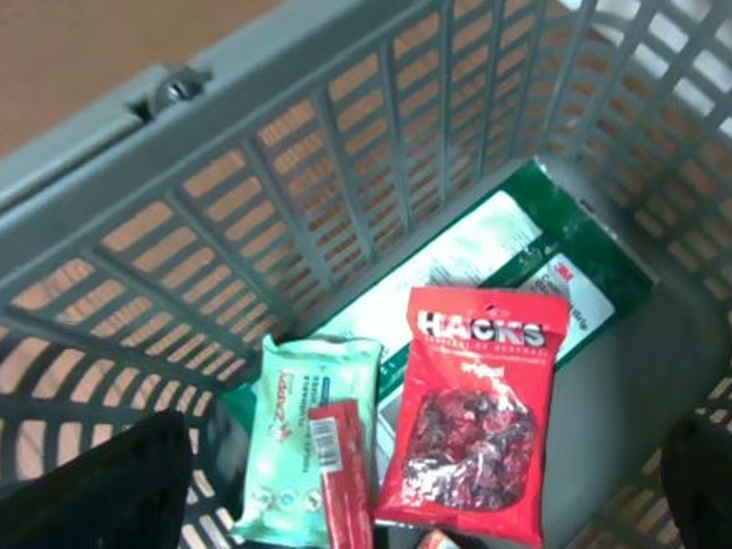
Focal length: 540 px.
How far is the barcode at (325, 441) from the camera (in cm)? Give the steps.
True size ≈ 3.3 cm
Opposite edges: (321, 420), (331, 472)
Apparent size = √((331 − 321)² + (472 − 420)²) = 53 px
Distance = focal length × true size / apparent size = 540 × 3.3 / 53 = 33.6 cm
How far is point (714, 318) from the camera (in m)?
0.405
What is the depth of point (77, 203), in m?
0.184
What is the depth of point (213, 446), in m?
0.372
